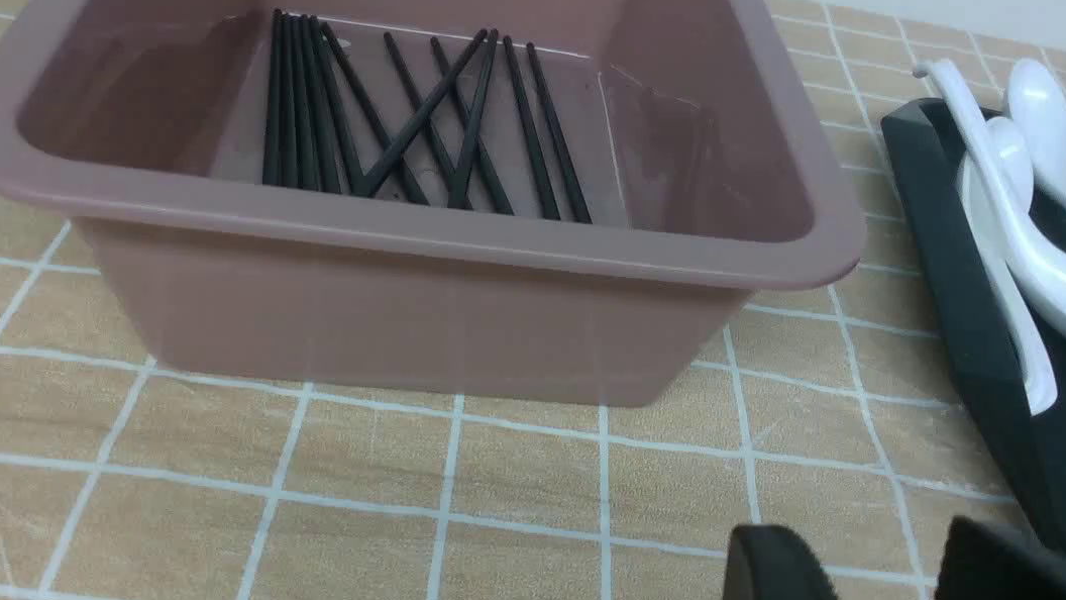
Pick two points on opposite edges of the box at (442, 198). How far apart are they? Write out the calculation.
True size ~ 21.2 cm
Edge pixels: (13, 198), (856, 198)
Size in the image = 856 - 13 = 843 px
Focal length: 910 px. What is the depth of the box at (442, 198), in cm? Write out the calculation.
Depth = focal length * true size / size in the image = 910 * 21.2 / 843 = 22.9 cm
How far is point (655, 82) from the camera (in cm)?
39.8
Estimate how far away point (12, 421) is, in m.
0.262
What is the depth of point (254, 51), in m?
0.427
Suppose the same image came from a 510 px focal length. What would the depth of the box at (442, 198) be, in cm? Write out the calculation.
Depth = focal length * true size / size in the image = 510 * 21.2 / 843 = 12.8 cm
